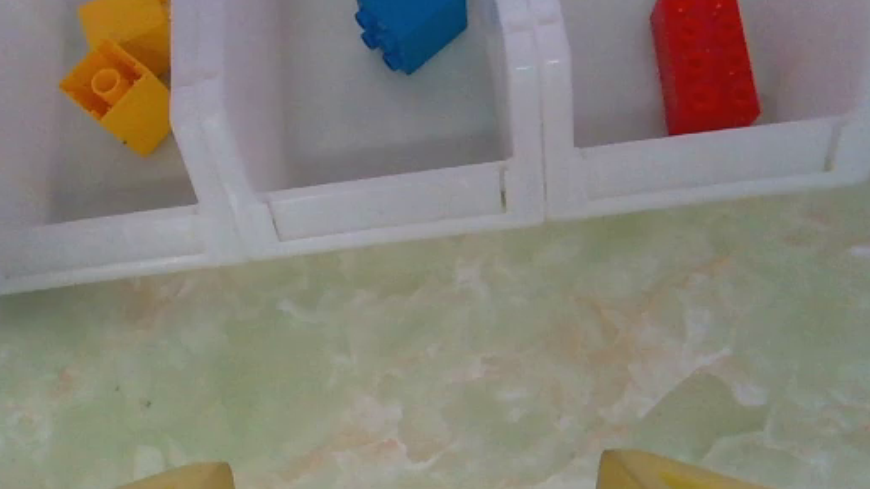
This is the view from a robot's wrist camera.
If the red brick near (704, 58) were moved slightly leftward in the frame, would it get farther from the blue brick near (412, 7) in the image?
A: no B: yes
A
For 'the gripper does not have the red brick near (704, 58) on its ___ side' to be inaccurate in the camera view, which word goes in the blank, right or left?
A: right B: left
A
